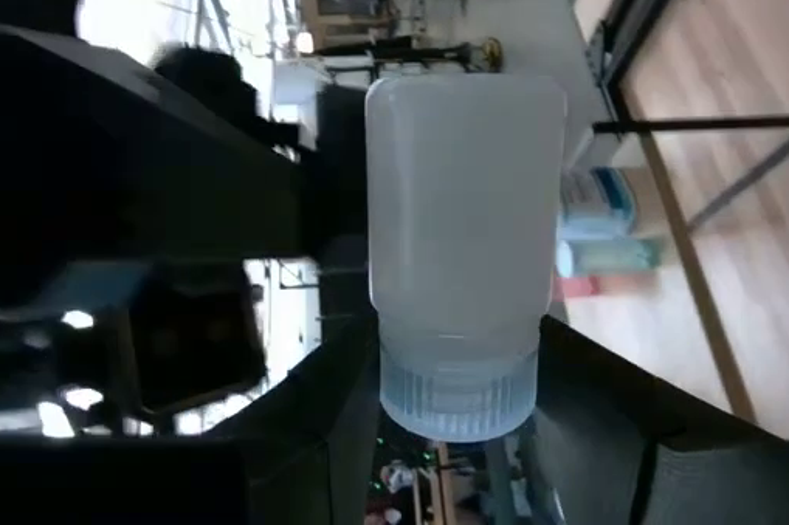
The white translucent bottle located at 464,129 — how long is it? 6.8 cm
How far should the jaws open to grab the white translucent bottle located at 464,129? 3.4 cm
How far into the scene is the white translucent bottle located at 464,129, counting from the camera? 8.5 cm
